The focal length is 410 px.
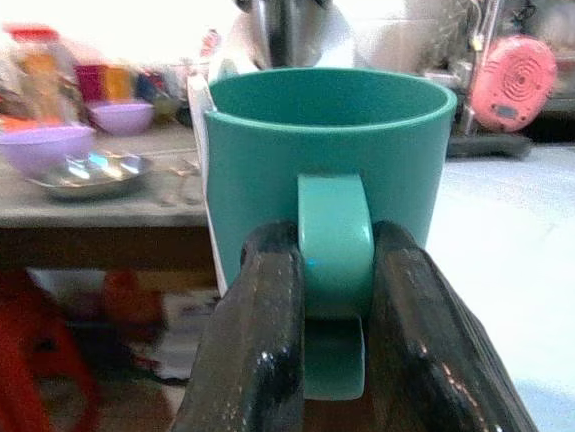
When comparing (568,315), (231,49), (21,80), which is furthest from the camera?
(21,80)

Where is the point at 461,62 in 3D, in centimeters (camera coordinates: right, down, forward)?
(36.5, -32.2, 85.6)

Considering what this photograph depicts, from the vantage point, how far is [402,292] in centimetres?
6.5

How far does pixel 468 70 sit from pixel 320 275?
879 millimetres

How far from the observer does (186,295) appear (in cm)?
108.6

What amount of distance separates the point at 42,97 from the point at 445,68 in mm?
866

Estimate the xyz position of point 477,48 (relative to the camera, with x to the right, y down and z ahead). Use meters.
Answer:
(0.347, -0.305, 0.745)

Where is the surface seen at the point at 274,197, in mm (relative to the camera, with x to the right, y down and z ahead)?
(-3, -5, 101)

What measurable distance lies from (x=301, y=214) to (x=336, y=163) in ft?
0.056

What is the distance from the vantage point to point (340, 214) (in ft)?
0.275

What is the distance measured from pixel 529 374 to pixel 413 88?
0.178 meters

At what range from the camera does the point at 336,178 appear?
93mm

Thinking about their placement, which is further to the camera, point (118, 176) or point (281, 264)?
point (118, 176)

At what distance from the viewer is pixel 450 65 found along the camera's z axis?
2.917ft

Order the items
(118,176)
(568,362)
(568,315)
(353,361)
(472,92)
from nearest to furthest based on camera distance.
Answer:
(353,361) < (568,362) < (568,315) < (118,176) < (472,92)

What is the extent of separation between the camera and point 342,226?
8.2cm

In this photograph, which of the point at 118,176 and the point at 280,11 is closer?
the point at 118,176

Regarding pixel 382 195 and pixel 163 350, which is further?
pixel 163 350

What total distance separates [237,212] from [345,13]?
43.17 inches

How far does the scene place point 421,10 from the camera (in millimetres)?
1046

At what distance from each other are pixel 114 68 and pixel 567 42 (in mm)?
1027

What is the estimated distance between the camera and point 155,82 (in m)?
1.076

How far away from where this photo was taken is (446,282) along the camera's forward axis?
0.228 feet
